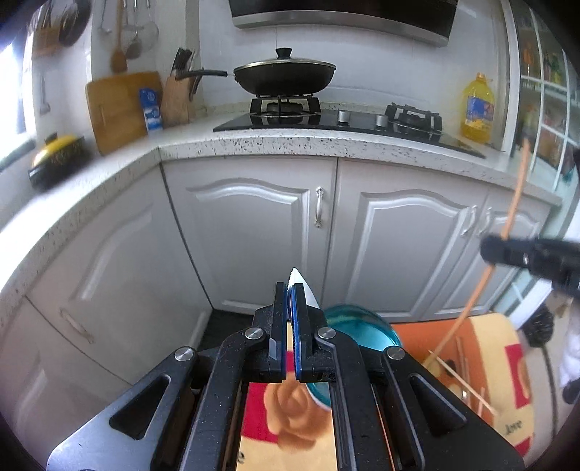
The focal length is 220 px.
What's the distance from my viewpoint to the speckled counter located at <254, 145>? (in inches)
approx. 17.2 inches

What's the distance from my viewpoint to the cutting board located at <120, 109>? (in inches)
approx. 20.7 inches

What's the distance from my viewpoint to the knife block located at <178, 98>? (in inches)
approx. 26.5 inches

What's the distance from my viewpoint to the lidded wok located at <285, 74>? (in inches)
approx. 19.2 inches

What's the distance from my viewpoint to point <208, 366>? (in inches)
approx. 2.7 inches

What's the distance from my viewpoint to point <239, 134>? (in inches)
approx. 17.8 inches

